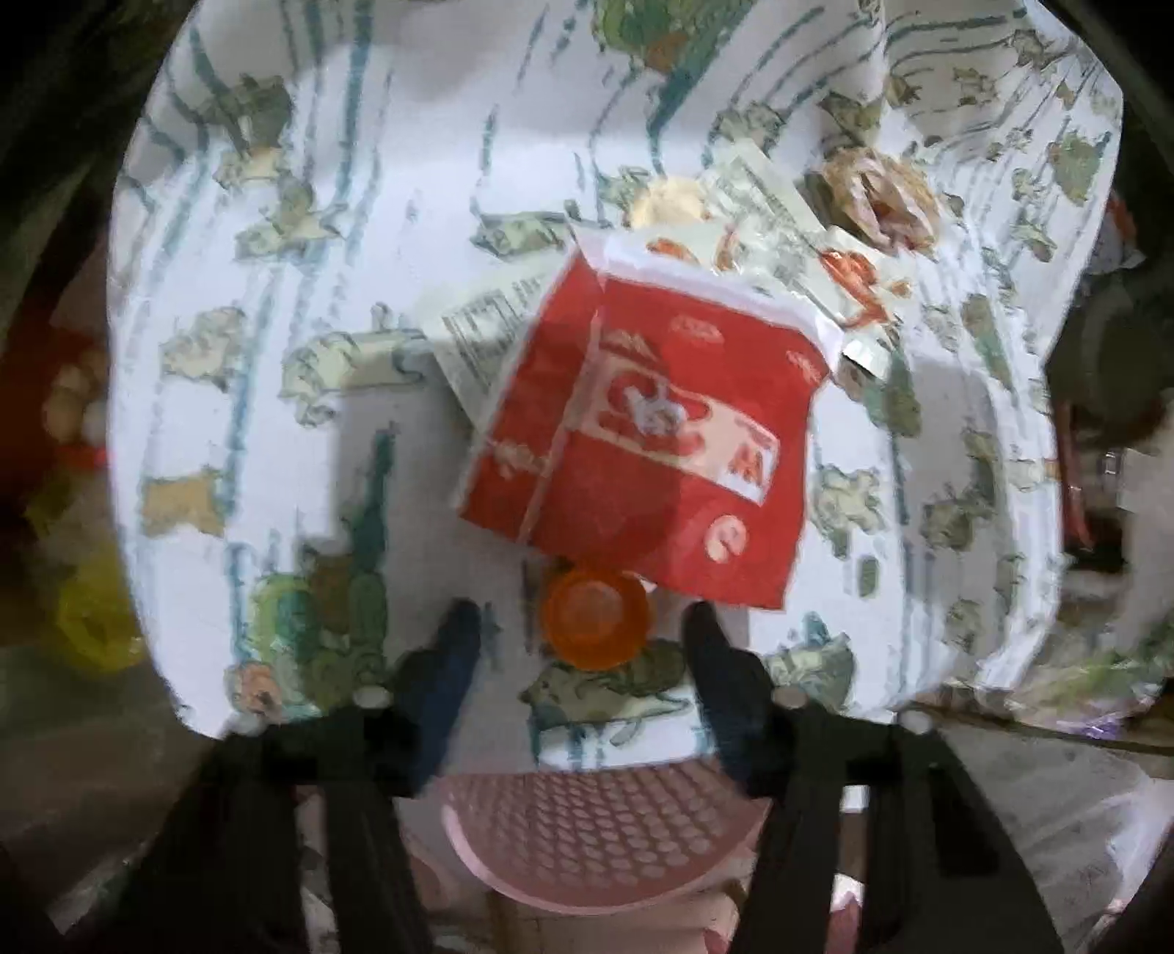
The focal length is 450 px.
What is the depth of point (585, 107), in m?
0.137
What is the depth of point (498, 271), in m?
0.127
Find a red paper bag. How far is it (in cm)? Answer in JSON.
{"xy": [646, 455], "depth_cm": 10.4}
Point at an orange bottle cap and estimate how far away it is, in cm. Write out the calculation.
Pixel: (596, 617)
Edges: (539, 615), (652, 623)
Apparent size = √((652 - 539)² + (623 - 615)²) = 113 px
True size ≈ 3.1 cm
Distance = focal length × true size / apparent size = 450 × 3.1 / 113 = 12.3 cm
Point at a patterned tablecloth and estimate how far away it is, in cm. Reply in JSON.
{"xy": [455, 183], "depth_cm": 14.4}
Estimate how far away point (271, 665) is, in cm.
11.1
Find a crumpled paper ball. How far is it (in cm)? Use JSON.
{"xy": [877, 194], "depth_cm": 14.4}
